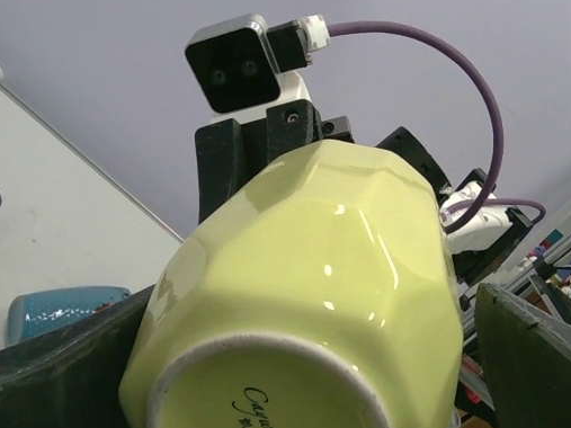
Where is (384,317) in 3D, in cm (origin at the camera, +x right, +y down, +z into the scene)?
(1.8, 1.8, 8.4)

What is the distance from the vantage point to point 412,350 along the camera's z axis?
0.286ft

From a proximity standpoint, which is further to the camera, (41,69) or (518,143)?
(41,69)

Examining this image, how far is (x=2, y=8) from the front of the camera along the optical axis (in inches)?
34.59

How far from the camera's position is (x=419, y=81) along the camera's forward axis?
0.794 m

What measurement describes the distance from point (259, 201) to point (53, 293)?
46.5 centimetres

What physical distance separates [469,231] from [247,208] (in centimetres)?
41.1

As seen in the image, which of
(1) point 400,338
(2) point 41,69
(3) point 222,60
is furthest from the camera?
(2) point 41,69

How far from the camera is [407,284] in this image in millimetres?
95

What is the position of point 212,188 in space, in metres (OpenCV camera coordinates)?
(-0.032, -0.011, 0.226)

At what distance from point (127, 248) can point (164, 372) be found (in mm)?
704

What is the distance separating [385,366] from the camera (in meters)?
0.081

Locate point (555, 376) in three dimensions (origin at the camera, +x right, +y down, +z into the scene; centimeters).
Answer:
(5.1, 3.1, 8.5)

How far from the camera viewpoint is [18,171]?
0.721 metres

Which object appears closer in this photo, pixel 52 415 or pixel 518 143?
pixel 52 415

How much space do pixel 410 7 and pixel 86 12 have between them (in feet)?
1.736

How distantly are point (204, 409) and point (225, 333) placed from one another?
0.70 inches

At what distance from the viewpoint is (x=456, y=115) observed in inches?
31.69

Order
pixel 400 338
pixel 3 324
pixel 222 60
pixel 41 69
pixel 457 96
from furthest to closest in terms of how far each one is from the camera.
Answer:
pixel 41 69 → pixel 457 96 → pixel 3 324 → pixel 222 60 → pixel 400 338

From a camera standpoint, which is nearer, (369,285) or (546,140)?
(369,285)

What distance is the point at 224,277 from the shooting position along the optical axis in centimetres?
9.0

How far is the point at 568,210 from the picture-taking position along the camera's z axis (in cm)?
87.1

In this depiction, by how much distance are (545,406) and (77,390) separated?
9.0cm
